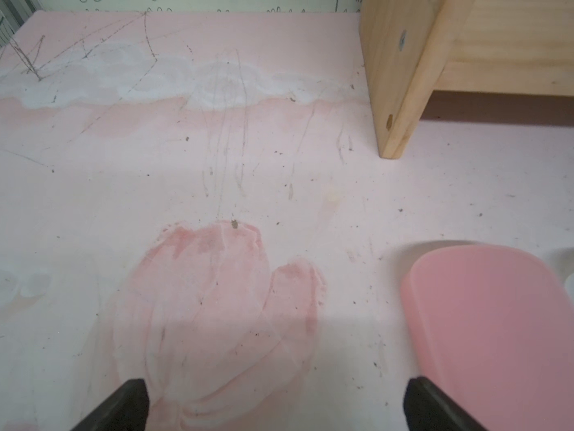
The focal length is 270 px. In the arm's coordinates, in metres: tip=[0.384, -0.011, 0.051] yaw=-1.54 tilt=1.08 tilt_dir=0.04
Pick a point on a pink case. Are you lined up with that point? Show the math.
Pink case: at (508, 351)
Going straight down, the gripper lands at: (279, 405)
Error right in the picture ≈ 0.112 m
Error up in the picture ≈ 0.021 m
Picture right, in the arm's axes = (cos(yaw), sin(yaw)) = (cos(-1.54), sin(-1.54)) = (0.031, -1.000)
Picture up, in the arm's axes = (-sin(yaw), cos(yaw)) = (1.000, 0.031)
Move = error right * picture right + error up * picture up = 0.112 * (0.031, -1.000) + 0.021 * (1.000, 0.031) = (0.024, -0.111) m
Goal = tip + move = (0.384, -0.011) + (0.024, -0.111) = (0.408, -0.122) m
Distance to move = sqrt(0.024^2 + (-0.111)^2) = 0.114 m
Lined up (within 0.02 m)? 0.114 >= 0.02, so no
